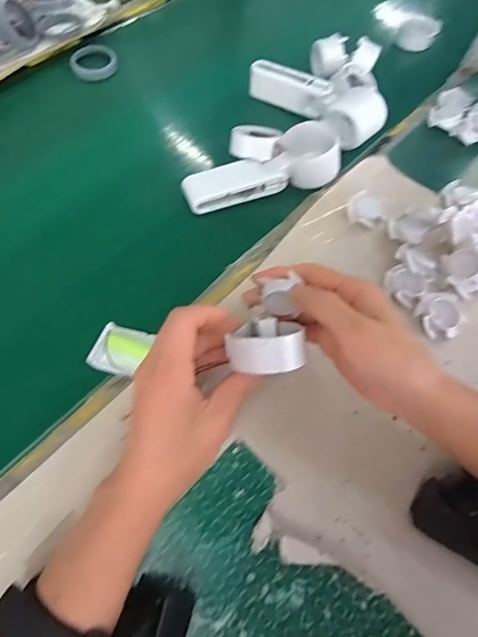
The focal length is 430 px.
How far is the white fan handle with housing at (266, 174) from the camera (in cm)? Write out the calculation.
Endpoints: (181, 185), (341, 148)
Real span ≈ 17.5 cm
Apparent span = √((341 - 181)² + (185 - 148)²) = 164 px
Distance from the camera = focal length × real span / apparent span = 430 × 17.5 / 164 = 45.9 cm
